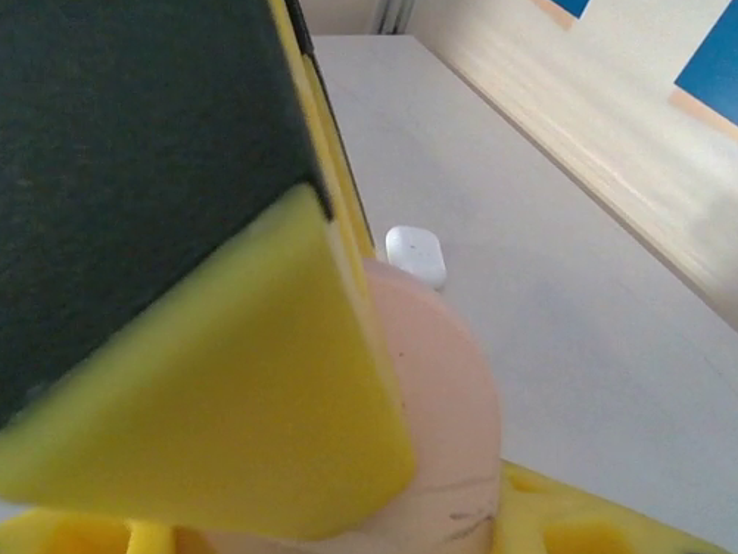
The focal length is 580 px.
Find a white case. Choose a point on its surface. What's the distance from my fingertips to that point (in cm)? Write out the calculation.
Where the fingertips would meet: pixel (333, 488), depth: about 9.4 cm
White case: pixel (416, 254), depth: about 44.3 cm
Forward = object depth - fingertip depth = 44.3 - 9.4 = 34.9 cm
Right of the fingertips: about 6.8 cm
Down from the fingertips: about -5.4 cm
Straight-line distance = sqrt(forward^2 + right^2 + down^2) = sqrt(34.9^2 + 6.8^2 + (-5.4)^2) = 36.0 cm
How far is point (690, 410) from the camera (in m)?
0.42
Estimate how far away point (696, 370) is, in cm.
45.2
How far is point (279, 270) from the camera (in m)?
0.04
